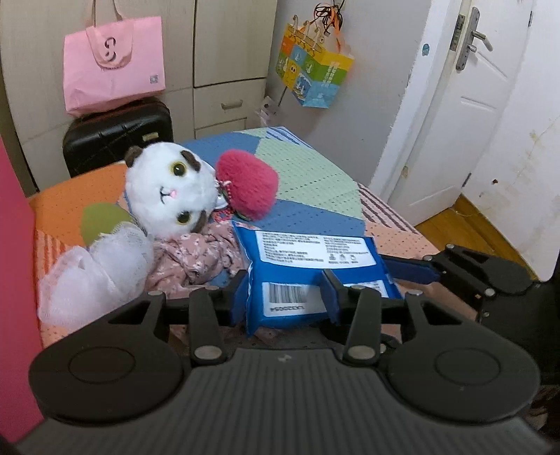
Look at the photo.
How far apart, point to point, are the black suitcase at (96,141) and the white panda plush at (172,188) (m)? No need to be exact.
0.63
How wide must the gripper open to fit around the pink fuzzy toy at (251,188) (m)? No need to be exact.
0.06
Range to the white panda plush at (172,188) (m)? No need to be exact.
0.16
Identify whichever of the pink fuzzy toy at (251,188) and the colourful bag at (312,70) lies farther from the camera.
colourful bag
